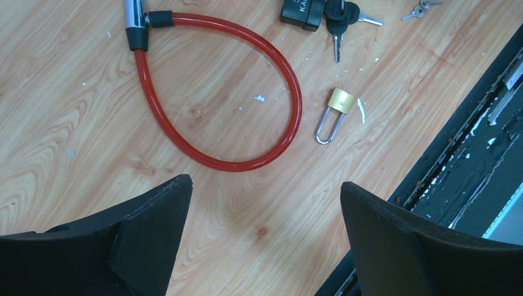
Which should a helper touch first if told to work through the objects from right to left in this photo, the small key located at (409,15) or the black padlock located at (293,15)?
Answer: The small key
After the wrist spins the camera half a turn around its viewing axis, where would the small key located at (409,15) be relative to the black padlock located at (293,15): left or right?
Answer: Left
